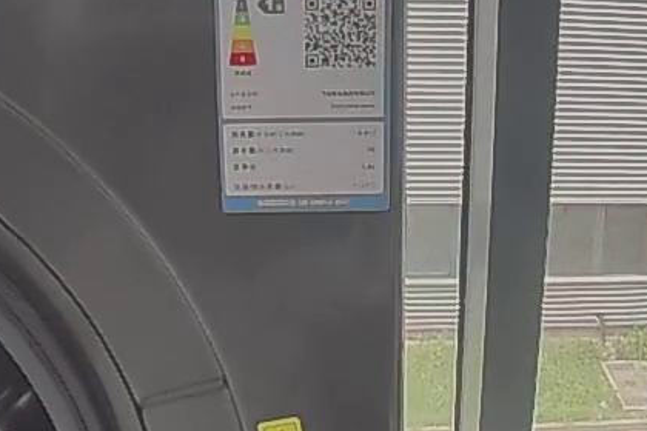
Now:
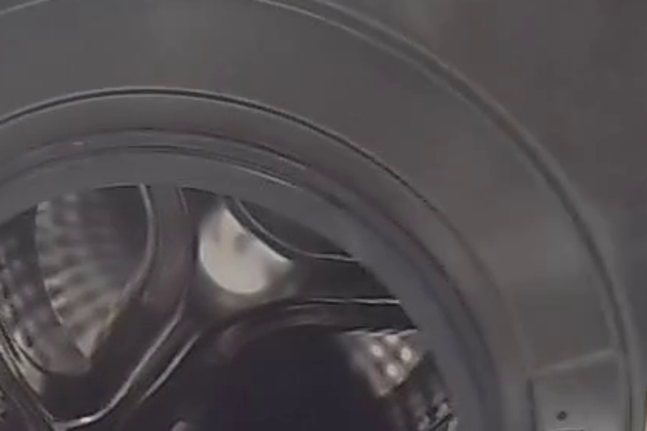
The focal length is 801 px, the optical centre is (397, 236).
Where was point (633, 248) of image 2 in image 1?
[215, 273]
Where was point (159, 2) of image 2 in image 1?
out of view
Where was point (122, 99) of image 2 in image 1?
out of view
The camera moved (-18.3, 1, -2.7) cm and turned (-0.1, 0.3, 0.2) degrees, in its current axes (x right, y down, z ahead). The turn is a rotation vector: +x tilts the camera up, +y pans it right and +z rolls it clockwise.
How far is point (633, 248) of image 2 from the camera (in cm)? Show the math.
Same point in image 1: (215, 273)
Lens distortion: small
With the camera's turn undone = (215, 273) rotated by (0.1, -0.3, -0.2) degrees = (211, 272)
Disparity in x = 211 - 633 = -422 px
Pixels from centre = 211 - 397 = -186 px
Depth = (focal length × move right - pixels from centre × move ahead) / disparity = (801 × (-18.3) - (-186) × (-2.7)) / (-422) = (-14658.3 - 502.2) / (-422) = -15160.5 / (-422) = 35.9 cm
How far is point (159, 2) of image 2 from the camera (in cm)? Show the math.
Same point in image 1: out of view, so can't triangulate
Estimated depth ≈ 30.9 cm
